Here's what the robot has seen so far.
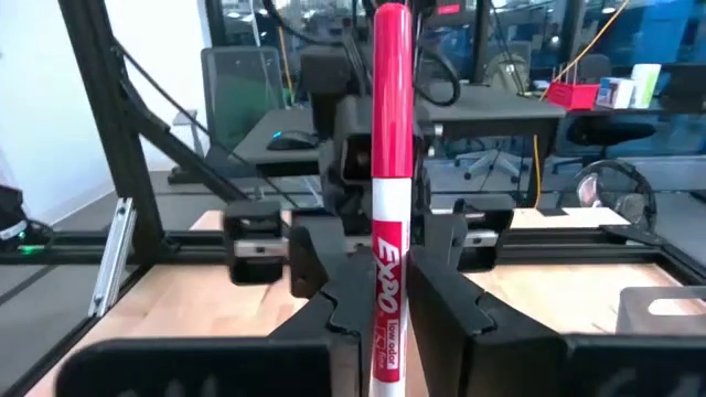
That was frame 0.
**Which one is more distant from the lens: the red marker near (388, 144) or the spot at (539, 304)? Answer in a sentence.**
Looking at the red marker near (388, 144) and the spot at (539, 304), the one further back is the spot at (539, 304).

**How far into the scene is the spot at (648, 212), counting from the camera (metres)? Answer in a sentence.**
In this image, the depth of the spot at (648, 212) is roughly 1.941 meters.

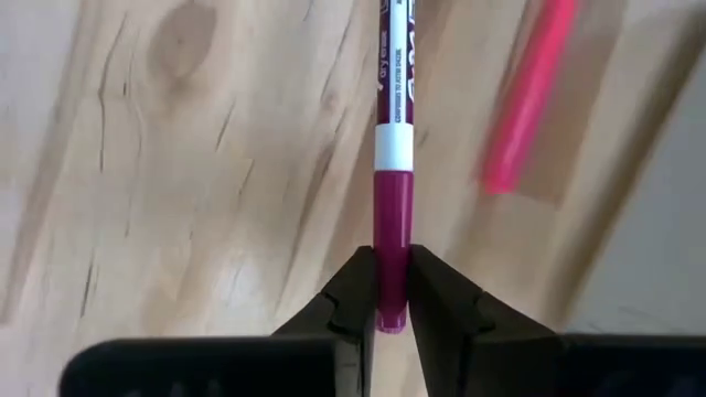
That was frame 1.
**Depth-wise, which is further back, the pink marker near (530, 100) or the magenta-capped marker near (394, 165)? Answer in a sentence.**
Checking the pink marker near (530, 100) against the magenta-capped marker near (394, 165), the farther from the camera turns out to be the pink marker.

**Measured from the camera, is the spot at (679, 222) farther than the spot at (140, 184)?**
yes

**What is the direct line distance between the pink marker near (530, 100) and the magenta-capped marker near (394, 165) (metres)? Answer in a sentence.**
The segment joining the pink marker near (530, 100) and the magenta-capped marker near (394, 165) has a length of 0.072 meters.

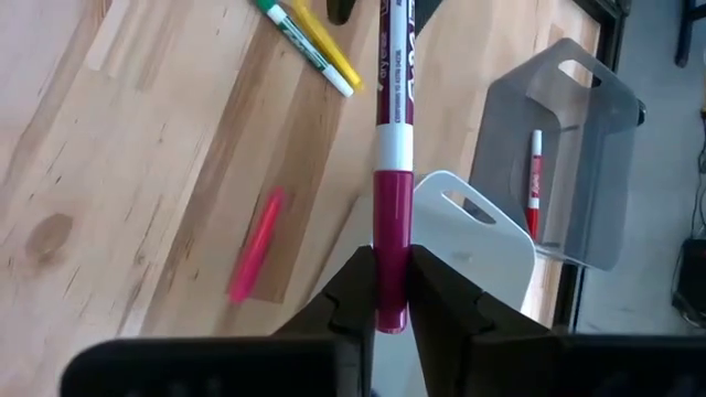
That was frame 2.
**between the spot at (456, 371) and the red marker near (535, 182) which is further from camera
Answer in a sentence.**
Comparing how far the spot at (456, 371) and the red marker near (535, 182) are from the camera, the farther is the red marker near (535, 182).

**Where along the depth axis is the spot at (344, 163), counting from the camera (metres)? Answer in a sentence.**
In this image, the depth of the spot at (344, 163) is roughly 0.304 meters.

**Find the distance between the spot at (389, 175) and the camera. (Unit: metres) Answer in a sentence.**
From the viewpoint of this photo, the spot at (389, 175) is 0.098 meters away.

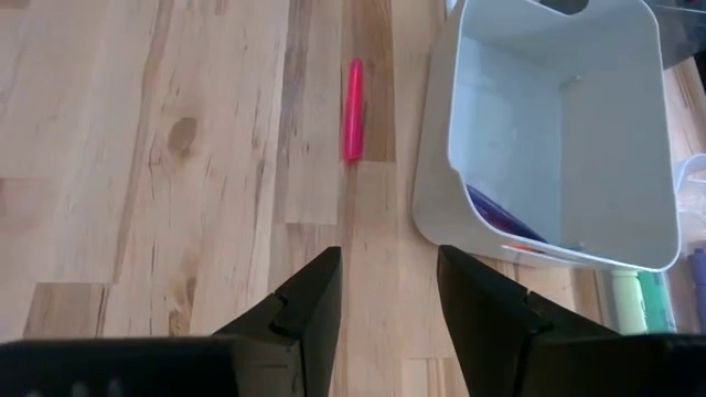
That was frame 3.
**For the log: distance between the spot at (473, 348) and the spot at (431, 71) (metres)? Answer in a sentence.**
Between the spot at (473, 348) and the spot at (431, 71), the distance is 0.248 meters.

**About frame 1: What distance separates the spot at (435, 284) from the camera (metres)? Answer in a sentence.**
From the look of it, the spot at (435, 284) is 0.078 meters from the camera.

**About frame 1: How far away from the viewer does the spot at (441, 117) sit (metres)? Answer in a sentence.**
The spot at (441, 117) is at a depth of 0.133 meters.

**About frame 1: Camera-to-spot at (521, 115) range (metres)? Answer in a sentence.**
The distance from the camera to the spot at (521, 115) is 0.134 meters.

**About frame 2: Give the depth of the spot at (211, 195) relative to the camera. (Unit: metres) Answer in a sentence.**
From the lens, the spot at (211, 195) is about 0.256 meters away.

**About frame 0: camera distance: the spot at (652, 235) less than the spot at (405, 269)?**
no

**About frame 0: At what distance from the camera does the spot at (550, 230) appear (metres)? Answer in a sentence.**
The distance from the camera to the spot at (550, 230) is 0.559 meters.

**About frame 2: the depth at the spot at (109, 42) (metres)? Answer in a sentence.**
The depth of the spot at (109, 42) is 0.232 meters.

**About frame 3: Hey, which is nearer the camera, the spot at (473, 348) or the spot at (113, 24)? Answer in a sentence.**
Depth-wise, of the spot at (473, 348) and the spot at (113, 24), the nearer is the spot at (473, 348).

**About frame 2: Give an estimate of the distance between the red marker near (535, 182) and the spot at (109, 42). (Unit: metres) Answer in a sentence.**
The straight-line distance between the red marker near (535, 182) and the spot at (109, 42) is 0.402 meters.

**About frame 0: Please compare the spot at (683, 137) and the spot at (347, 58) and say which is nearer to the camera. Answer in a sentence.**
Of the two, the spot at (683, 137) and the spot at (347, 58), the one nearest the camera is the spot at (347, 58).

